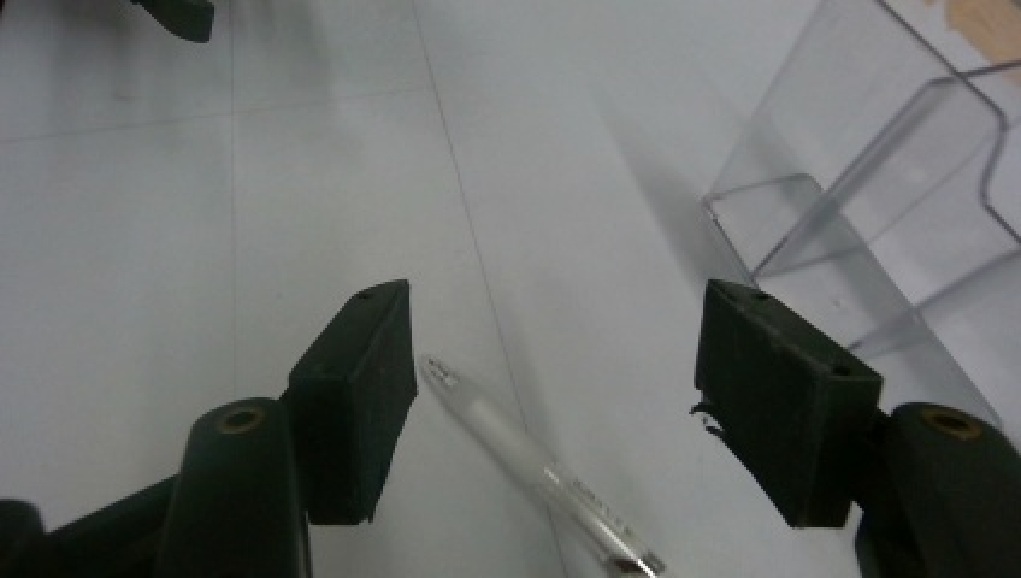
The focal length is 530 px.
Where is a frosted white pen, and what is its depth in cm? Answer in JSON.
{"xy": [530, 463], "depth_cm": 16.8}
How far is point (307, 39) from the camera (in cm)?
26.0
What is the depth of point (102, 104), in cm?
23.1
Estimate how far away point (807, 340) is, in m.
0.08
